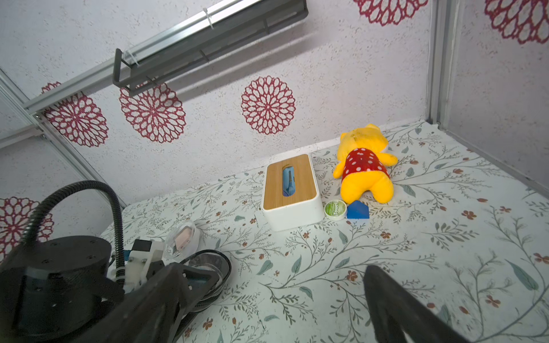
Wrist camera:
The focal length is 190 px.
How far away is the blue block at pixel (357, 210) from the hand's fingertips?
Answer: approx. 0.343 m
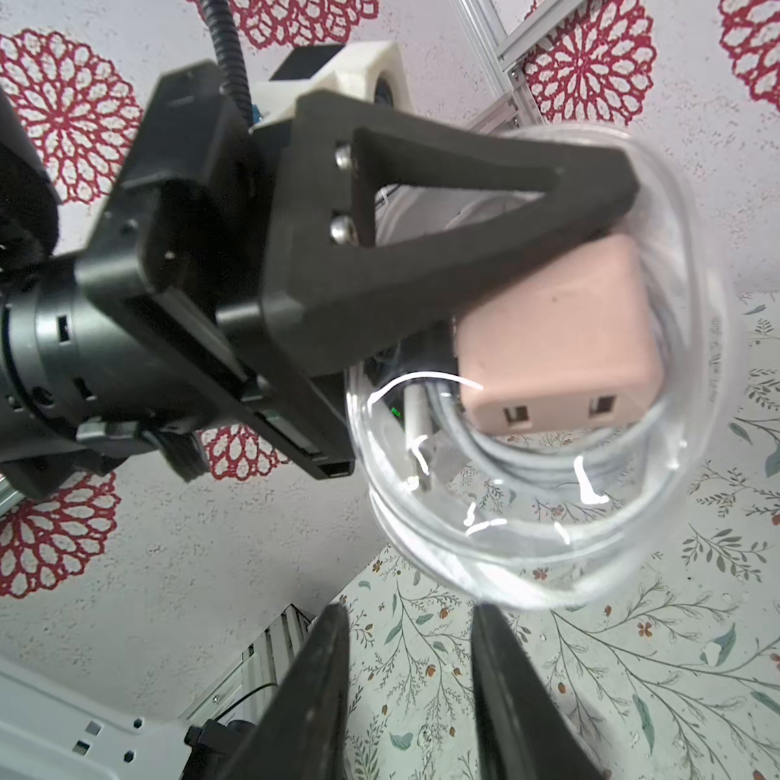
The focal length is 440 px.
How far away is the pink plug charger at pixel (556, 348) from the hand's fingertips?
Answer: approx. 0.064 m
